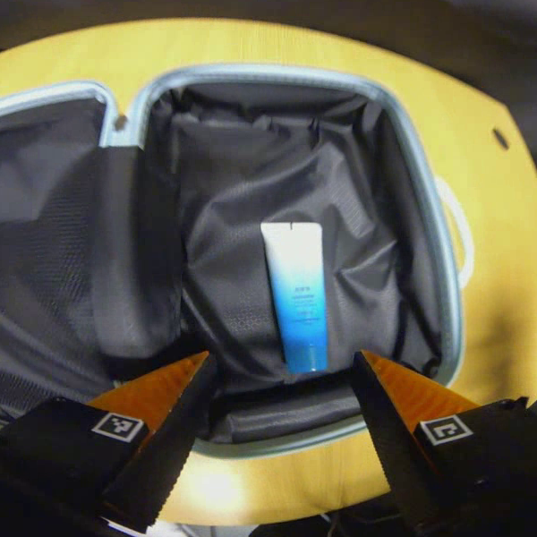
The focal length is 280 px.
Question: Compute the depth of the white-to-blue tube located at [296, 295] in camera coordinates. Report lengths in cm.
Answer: About 20.1 centimeters.

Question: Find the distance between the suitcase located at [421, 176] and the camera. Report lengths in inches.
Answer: 7.7 inches.

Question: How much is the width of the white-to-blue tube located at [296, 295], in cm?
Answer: The white-to-blue tube located at [296, 295]: about 3.9 centimeters.

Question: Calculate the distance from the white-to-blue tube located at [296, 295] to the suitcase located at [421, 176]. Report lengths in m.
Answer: The distance is about 0.138 meters.

